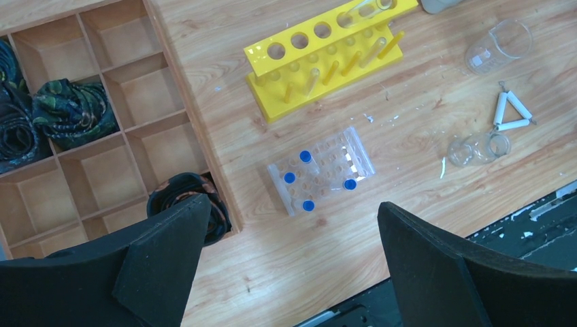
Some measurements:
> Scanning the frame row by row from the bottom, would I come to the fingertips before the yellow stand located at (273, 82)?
Yes.
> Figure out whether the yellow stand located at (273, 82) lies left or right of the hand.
From what I can see, left.
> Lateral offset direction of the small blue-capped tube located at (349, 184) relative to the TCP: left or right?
I'd say right.
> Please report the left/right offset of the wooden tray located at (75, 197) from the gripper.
From here, 27.1 cm to the left.
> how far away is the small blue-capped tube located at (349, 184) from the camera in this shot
That's 35.2 cm.
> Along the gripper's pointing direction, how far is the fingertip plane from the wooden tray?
Estimated 11.5 cm.
